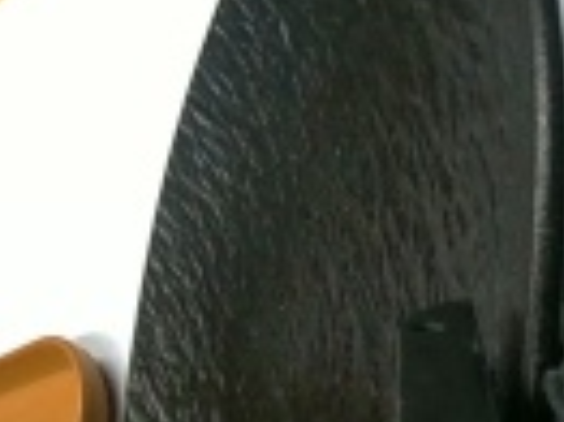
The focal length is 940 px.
<question>how far is the spot at (492, 282) from the spot at (101, 355) in real life
A) 1080 millimetres B) 371 millimetres C) 217 millimetres D) 633 millimetres</question>
<answer>C) 217 millimetres</answer>
<question>Looking at this photo, what's the depth of the spot at (101, 355)?
A) 621 millimetres B) 308 millimetres C) 75 millimetres D) 152 millimetres</question>
<answer>B) 308 millimetres</answer>
<question>Please tell me the depth of the spot at (135, 260) as seen from the camera.
A) 313 millimetres B) 1915 millimetres C) 1047 millimetres D) 572 millimetres</question>
<answer>A) 313 millimetres</answer>
<question>Quick one: the spot at (174, 45) or the spot at (492, 282), which is farther out from the camera?
A) the spot at (174, 45) B) the spot at (492, 282)</question>
<answer>A) the spot at (174, 45)</answer>
<question>How far does the camera sit from the spot at (518, 105)?
A) 184 millimetres B) 111 millimetres</question>
<answer>B) 111 millimetres</answer>
<question>Who's closer to the camera, the spot at (264, 359) or the spot at (88, 350)?
A) the spot at (264, 359) B) the spot at (88, 350)</question>
<answer>A) the spot at (264, 359)</answer>
